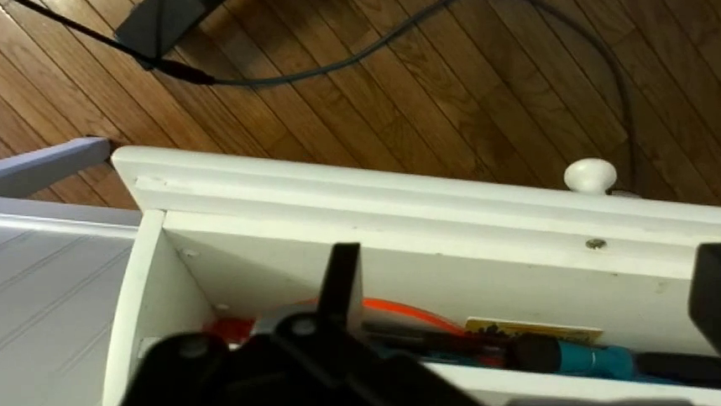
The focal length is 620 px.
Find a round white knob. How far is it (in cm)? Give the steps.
Position in the image: (591, 171)
Edge pixels: (565, 173), (616, 178)
Apparent span = √((616 - 565)² + (178 - 173)²) = 51 px
True span ≈ 2.7 cm
Distance from the camera = focal length · true span / apparent span = 620 · 2.7 / 51 = 32.8 cm
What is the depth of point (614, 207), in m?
0.306
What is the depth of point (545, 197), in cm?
30.6
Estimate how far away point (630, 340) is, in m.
0.398
